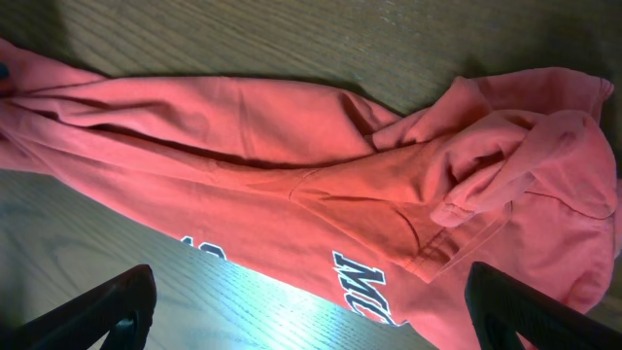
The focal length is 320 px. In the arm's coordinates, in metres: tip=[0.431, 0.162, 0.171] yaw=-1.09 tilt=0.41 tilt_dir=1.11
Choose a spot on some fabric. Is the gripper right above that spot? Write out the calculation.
Fabric: pixel (353, 198)
Going straight down, the gripper lands at: (358, 198)
Gap right in the picture ≈ -0.004 m
Gap up in the picture ≈ -0.001 m
Picture right, in the arm's axes = (cos(yaw), sin(yaw)) = (cos(-1.09), sin(-1.09)) = (0.462, -0.887)
Picture up, in the arm's axes = (-sin(yaw), cos(yaw)) = (0.887, 0.462)
Move = gap right × picture right + gap up × picture up = -0.004 × (0.462, -0.887) + (-0.001) × (0.887, 0.462) = (-0.003, 0.003) m
Target = tip + move = (0.431, 0.162) + (-0.003, 0.003) = (0.428, 0.165) m
Distance to move = √((-0.003)² + 0.003²) = 0.004 m
Lined up (within 0.02 m)? 0.004 < 0.02, so yes
